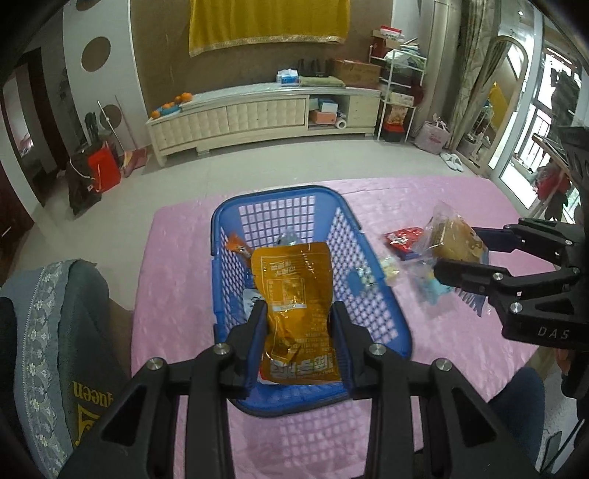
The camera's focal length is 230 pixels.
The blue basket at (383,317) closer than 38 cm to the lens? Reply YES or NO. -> YES
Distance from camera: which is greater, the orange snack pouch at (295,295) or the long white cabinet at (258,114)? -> the long white cabinet
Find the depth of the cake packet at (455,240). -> 12.4 cm
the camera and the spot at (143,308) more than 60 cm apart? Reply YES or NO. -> NO
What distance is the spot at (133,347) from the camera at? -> 26.6 cm
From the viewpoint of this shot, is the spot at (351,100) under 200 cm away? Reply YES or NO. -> YES
